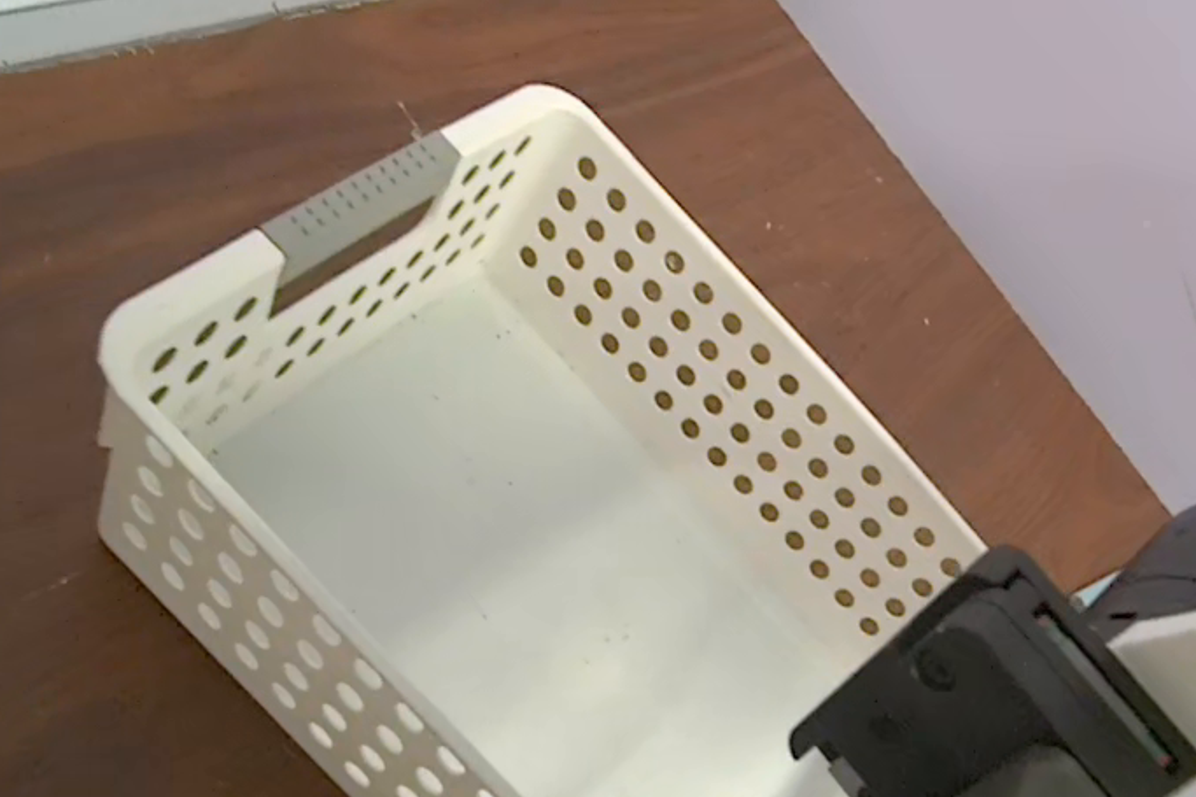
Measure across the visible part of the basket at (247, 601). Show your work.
Physical span ≈ 21.9 cm
Edges: (338, 785), (804, 340)
Apparent span = √((804 - 338)² + (785 - 340)²) = 644 px
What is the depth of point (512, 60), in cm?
55.1
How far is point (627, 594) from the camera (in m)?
0.45
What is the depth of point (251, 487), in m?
0.38
